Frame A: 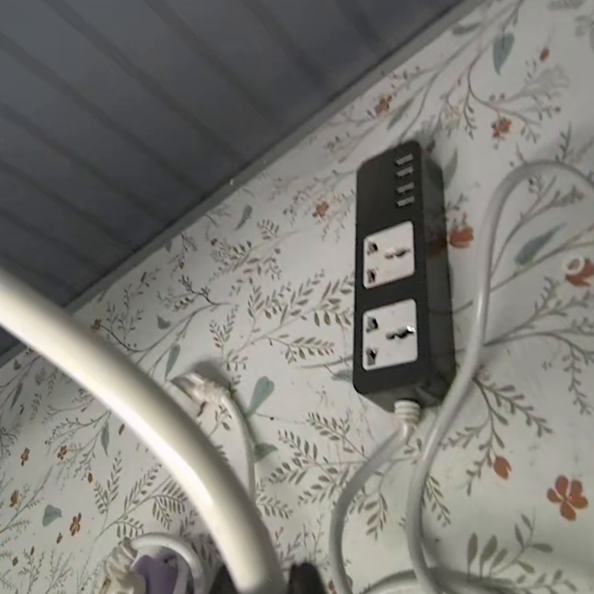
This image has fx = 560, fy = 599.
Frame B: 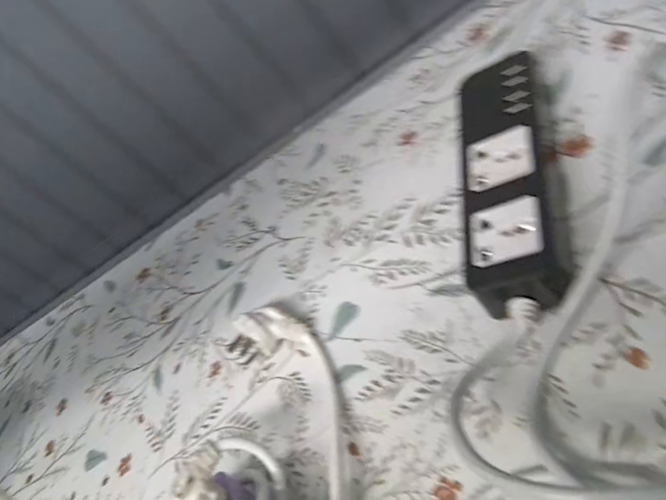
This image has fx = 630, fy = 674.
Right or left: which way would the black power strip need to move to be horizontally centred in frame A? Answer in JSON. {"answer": "left"}
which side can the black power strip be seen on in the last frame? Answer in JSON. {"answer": "right"}
